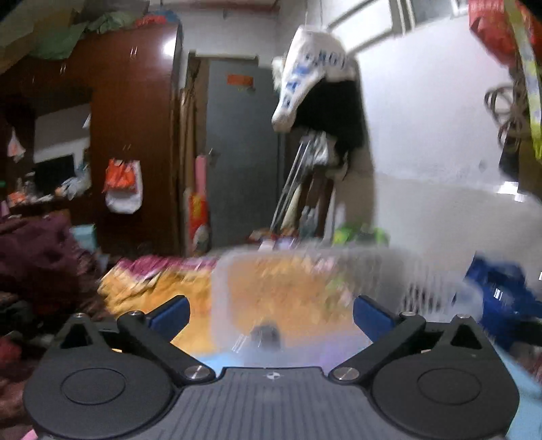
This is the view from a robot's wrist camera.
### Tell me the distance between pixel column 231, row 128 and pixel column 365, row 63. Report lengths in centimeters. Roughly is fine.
roughly 157 centimeters

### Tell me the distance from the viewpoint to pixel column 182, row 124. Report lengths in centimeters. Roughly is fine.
roughly 217 centimeters

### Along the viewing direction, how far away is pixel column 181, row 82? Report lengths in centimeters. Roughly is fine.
roughly 214 centimeters

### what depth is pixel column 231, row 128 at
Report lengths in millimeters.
roughly 2302 millimeters

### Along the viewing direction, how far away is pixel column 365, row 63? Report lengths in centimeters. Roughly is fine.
roughly 101 centimeters

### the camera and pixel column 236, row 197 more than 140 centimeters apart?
yes

